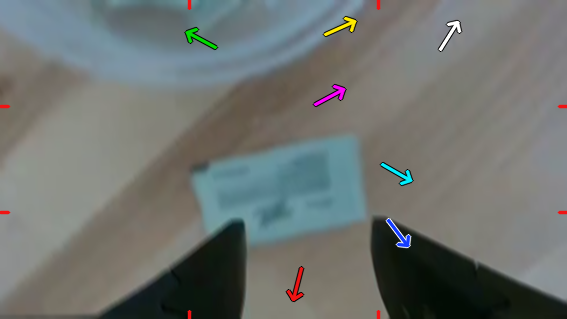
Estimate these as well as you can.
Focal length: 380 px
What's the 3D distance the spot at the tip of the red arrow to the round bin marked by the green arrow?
Approximately 11.2 cm.
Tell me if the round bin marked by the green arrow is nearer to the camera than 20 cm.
Yes.
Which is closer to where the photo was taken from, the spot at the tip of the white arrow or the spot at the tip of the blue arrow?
The spot at the tip of the blue arrow is closer to the camera.
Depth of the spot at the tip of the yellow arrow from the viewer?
Somewhere near 13.6 cm.
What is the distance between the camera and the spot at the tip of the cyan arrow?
I'd say 15.2 cm.
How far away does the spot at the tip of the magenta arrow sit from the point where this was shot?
Approximately 14.1 cm.
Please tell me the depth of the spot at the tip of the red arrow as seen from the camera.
Depth: 15.7 cm.
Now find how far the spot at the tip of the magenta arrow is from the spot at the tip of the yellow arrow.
roughly 2.4 cm
